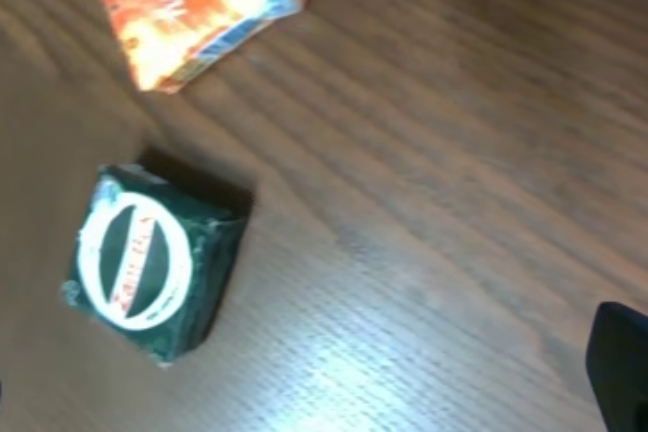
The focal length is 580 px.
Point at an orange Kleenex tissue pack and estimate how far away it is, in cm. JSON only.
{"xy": [193, 0], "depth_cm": 21.8}
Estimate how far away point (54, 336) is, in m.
0.284
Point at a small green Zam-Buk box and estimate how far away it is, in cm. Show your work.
Pixel: (157, 249)
Edges: (79, 238), (222, 289)
Apparent span = sqrt((222 - 79)**2 + (289 - 238)**2) = 152 px
Real span ~ 6.5 cm
Distance = focal length * real span / apparent span = 580 * 6.5 / 152 = 24.8 cm
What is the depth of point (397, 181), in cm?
21.7
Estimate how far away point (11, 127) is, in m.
0.298
